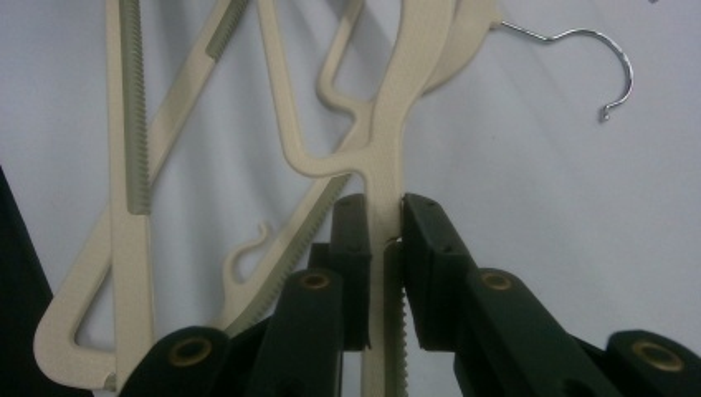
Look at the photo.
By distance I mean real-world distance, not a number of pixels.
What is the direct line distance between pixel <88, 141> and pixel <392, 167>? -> 12.9 cm
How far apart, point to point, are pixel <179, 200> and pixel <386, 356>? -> 10.6 cm
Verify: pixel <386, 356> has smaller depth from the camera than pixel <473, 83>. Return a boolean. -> True
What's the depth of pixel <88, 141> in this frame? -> 14.5 cm
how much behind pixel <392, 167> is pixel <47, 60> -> 5.7 cm
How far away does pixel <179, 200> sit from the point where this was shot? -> 14.5 cm
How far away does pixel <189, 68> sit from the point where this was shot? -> 15.7 cm
